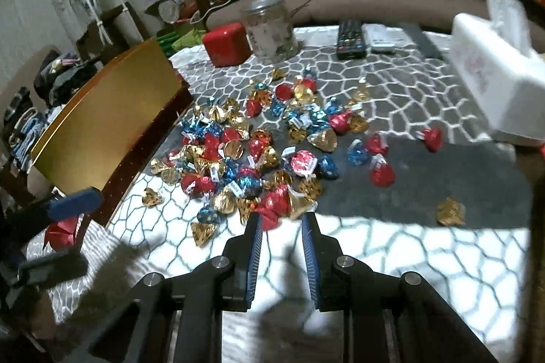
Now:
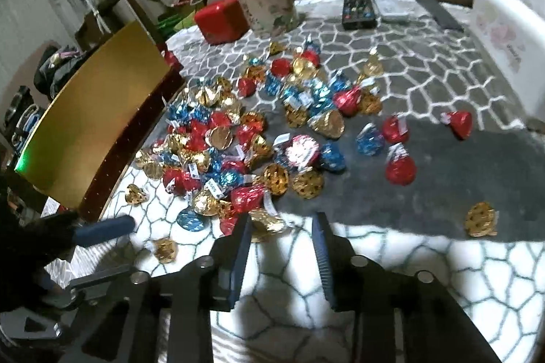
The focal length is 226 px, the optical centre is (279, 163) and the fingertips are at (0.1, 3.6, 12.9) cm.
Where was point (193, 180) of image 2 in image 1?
[213, 183]
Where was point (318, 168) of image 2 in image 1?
[318, 175]
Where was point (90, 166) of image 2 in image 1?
[103, 171]
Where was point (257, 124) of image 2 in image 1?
[265, 140]
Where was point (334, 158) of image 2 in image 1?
[330, 167]
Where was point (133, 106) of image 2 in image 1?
[148, 119]
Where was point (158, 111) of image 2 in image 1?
[170, 124]
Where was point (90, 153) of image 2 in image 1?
[104, 158]
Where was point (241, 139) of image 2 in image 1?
[253, 151]
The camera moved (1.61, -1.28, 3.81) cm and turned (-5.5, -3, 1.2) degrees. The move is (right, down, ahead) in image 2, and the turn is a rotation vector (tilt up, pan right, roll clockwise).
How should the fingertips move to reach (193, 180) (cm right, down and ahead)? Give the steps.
Match in image 1: (213, 183)
Lens distortion: small
With the camera's turn undone = (213, 183) rotated by (5.5, 3, -1.2) degrees = (226, 162)
Shift in x = 226 - 193 = 33 px
Pixels from centre = 226 - 279 = -53 px
Depth = (focal length · move right - pixels from centre · move ahead) / shift = (226 · 1.61 - (-53) · 3.81) / 33 = (363.86 - (-201.93)) / 33 = 565.79 / 33 = 17.1 cm
Right of the camera ≈ -6.9 cm
Down from the camera ≈ 1.4 cm
Offset = (right, down, depth) - fingertips = (-6.9, 1.4, 17.1) - (0.1, 3.6, 12.9) = (-7.0, -2.2, 4.2) cm
Between the fingers? no
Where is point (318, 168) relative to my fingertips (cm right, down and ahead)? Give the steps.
Match in image 1: (318, 175)
Lens distortion: too large to triangulate
Depth ≈ 15.7 cm
Right of the camera = (x - centre x) · depth / focal length = (318 - 279) · 15.7 / 226 = 2.7 cm
Down from the camera = (y - centre y) · depth / focal length = (168 - 163) · 15.7 / 226 = 0.3 cm
Offset = (right, down, depth) - fingertips = (2.7, 0.3, 15.7) - (0.1, 3.6, 12.9) = (2.6, -3.3, 2.8) cm
Between the fingers? no
